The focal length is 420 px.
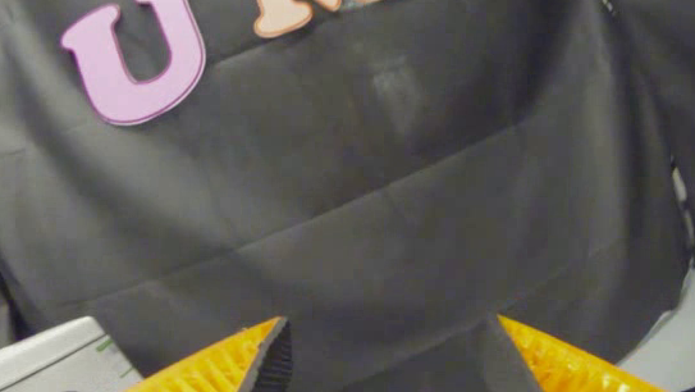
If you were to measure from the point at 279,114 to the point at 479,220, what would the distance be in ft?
1.37

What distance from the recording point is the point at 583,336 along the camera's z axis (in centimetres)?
70.7

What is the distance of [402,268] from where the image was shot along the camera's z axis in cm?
71.5

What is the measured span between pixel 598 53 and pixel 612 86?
0.10 metres

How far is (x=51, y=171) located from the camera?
25.72 inches

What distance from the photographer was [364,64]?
719mm

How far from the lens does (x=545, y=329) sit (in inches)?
28.12

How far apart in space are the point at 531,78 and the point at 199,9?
0.68 m

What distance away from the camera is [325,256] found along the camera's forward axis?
704 millimetres

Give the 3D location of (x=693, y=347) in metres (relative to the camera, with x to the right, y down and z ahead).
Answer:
(0.639, 0.358, 0.546)

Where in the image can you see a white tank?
(14,383)

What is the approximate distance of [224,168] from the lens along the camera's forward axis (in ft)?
2.30

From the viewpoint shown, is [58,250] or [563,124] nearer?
[58,250]

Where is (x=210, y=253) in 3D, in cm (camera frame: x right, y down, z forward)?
(-23.5, 11.4, 68.8)

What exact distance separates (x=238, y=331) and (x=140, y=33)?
0.64 meters

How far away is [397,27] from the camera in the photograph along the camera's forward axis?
2.373 feet

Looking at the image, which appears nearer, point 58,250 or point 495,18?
point 58,250
